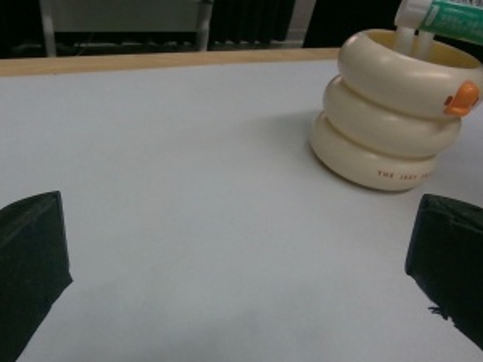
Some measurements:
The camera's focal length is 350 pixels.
[INFO] the holder seen at x=395, y=112 grip opening: 92 millimeters
[INFO] camera range to the holder seen at x=395, y=112: 236 millimeters
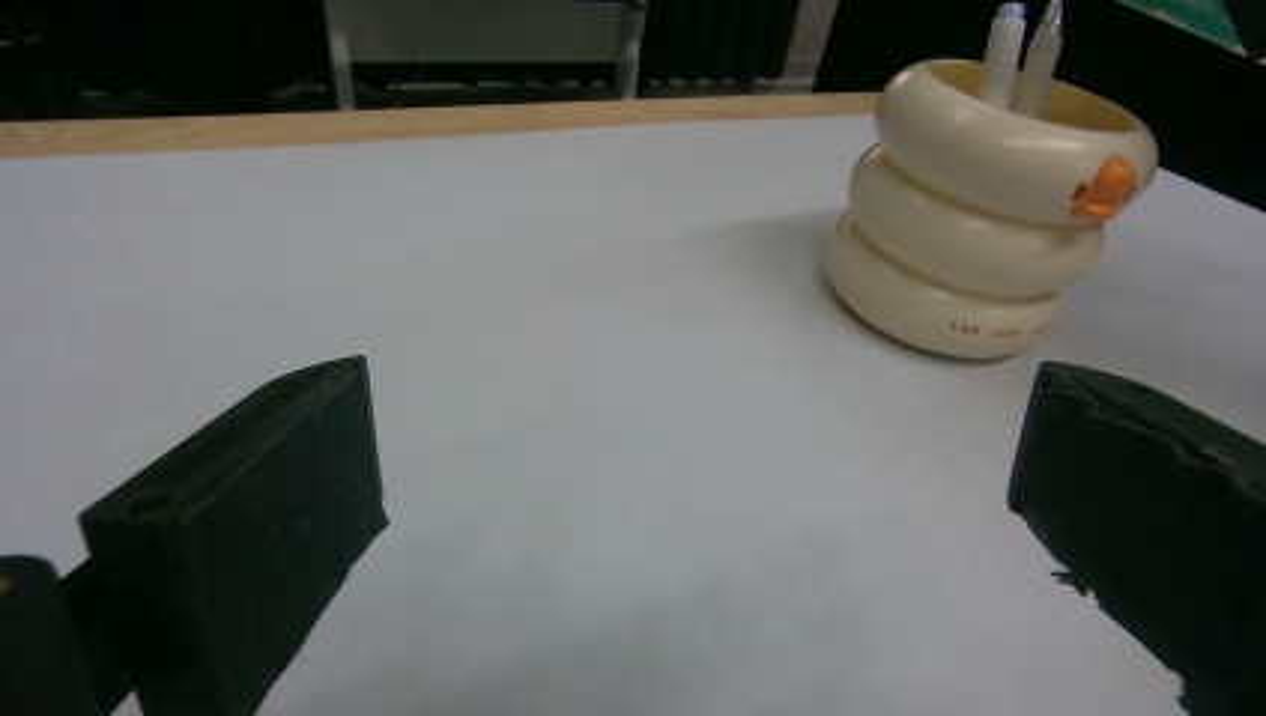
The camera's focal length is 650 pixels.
[INFO] the cream ringed holder seen at x=986, y=210 grip opening: 99 millimeters
[INFO] camera range to the cream ringed holder seen at x=986, y=210: 233 millimeters
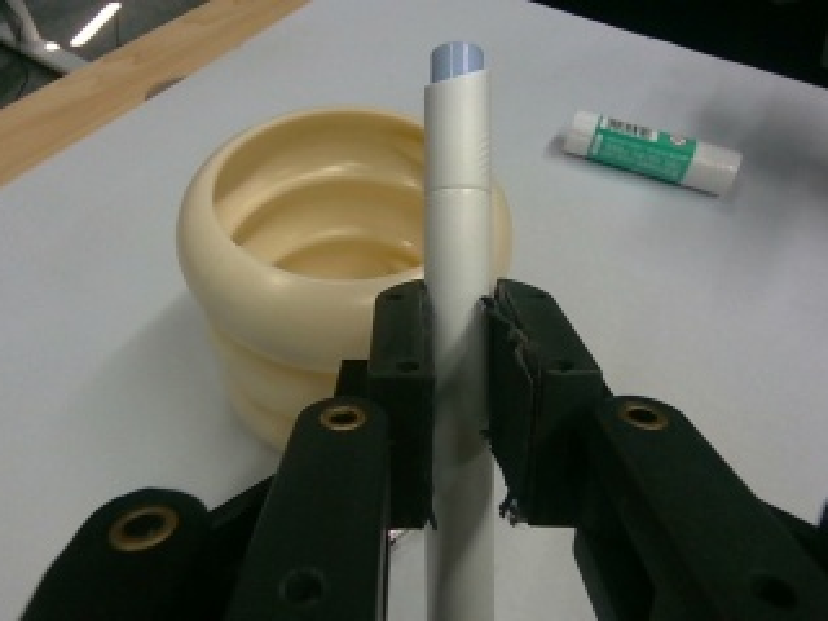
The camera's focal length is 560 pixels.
[INFO] the green-and-white glue stick seen at x=653, y=151 grip opening: 24 millimeters
[INFO] camera range to the green-and-white glue stick seen at x=653, y=151: 321 millimeters
